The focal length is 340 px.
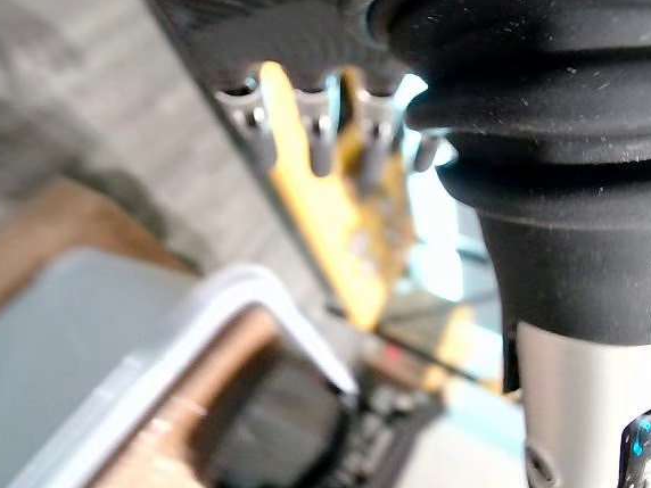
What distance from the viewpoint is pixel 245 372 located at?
323mm

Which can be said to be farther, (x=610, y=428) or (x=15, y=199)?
(x=15, y=199)

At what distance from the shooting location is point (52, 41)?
1.791 feet

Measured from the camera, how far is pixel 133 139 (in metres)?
0.693

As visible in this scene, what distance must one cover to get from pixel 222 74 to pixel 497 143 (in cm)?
6.9

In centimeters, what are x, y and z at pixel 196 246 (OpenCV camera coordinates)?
(-32.8, 0.6, 87.9)

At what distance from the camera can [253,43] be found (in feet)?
0.267

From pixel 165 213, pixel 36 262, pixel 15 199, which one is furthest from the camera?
pixel 165 213

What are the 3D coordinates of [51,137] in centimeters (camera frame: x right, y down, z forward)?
(-45.8, -17.9, 58.2)

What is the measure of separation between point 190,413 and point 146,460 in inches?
1.72

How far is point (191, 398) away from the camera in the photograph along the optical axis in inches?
11.53

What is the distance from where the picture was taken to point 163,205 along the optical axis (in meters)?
0.783

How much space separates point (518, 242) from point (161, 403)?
0.945 ft

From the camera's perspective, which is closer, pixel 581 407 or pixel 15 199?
pixel 581 407

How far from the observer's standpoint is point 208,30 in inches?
3.04

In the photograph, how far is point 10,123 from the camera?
53.4 cm

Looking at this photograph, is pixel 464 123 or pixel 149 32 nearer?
pixel 464 123

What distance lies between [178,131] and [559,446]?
82.6 centimetres

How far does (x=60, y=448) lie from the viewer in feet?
0.769

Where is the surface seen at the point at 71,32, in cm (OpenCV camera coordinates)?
(-41.2, -34.3, 56.1)

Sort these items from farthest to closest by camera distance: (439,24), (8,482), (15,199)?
(15,199) > (8,482) > (439,24)

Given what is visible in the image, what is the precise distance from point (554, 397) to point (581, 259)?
50 mm

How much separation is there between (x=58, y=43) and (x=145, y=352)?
1.877 feet
